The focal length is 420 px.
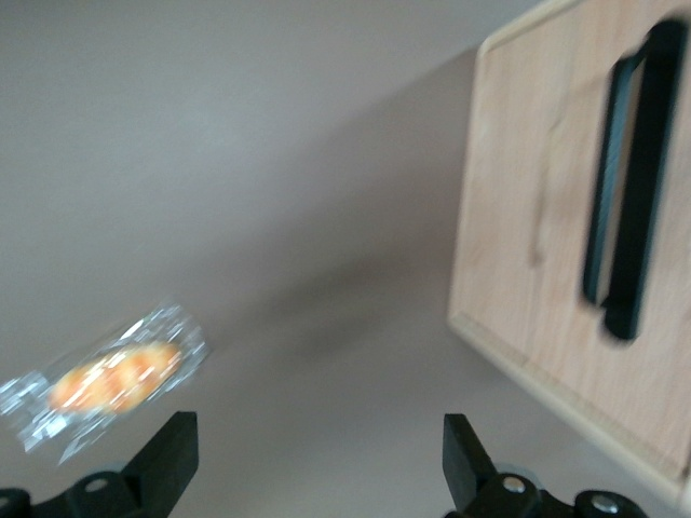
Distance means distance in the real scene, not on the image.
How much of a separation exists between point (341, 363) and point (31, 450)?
33.8 cm

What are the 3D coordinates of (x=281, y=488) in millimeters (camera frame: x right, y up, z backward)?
(-84, -279, -519)

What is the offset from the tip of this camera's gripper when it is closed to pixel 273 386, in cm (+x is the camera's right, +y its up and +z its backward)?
(-7.5, -9.0, -32.4)

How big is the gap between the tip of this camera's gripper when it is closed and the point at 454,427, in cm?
5.6

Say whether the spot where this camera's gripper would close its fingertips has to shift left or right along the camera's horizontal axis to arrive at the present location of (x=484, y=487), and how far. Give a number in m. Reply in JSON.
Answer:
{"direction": "right", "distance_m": 0.046}

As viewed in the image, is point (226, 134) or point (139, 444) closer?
point (226, 134)

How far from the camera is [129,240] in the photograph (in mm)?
429

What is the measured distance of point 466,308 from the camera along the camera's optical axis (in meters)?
0.49

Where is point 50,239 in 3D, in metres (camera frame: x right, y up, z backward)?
(-0.295, 0.025, -0.411)

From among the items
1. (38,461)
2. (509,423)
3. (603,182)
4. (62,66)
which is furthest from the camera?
(509,423)

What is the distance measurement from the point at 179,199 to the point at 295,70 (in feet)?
0.58

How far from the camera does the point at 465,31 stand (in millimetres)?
454

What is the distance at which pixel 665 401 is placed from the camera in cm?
26.0

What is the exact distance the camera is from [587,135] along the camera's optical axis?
0.32 metres

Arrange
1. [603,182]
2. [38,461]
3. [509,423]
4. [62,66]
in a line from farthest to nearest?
[509,423] > [38,461] > [62,66] > [603,182]

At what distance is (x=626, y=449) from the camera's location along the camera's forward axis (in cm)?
28.3

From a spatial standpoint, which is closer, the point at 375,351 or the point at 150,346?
the point at 150,346

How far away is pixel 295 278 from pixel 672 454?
353mm

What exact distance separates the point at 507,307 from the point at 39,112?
1.580ft

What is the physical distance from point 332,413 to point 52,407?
0.30 m

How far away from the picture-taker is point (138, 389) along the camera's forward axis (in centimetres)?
43.5

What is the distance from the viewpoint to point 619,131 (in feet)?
0.88

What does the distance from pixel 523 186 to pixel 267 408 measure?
0.37 m

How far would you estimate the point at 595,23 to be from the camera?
310mm

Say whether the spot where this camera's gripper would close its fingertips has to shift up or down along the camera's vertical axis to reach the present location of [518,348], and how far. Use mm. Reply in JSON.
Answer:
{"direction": "down", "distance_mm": 26}

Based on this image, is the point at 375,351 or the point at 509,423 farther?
the point at 509,423

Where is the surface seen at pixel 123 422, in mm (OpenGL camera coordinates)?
(-245, -172, -452)
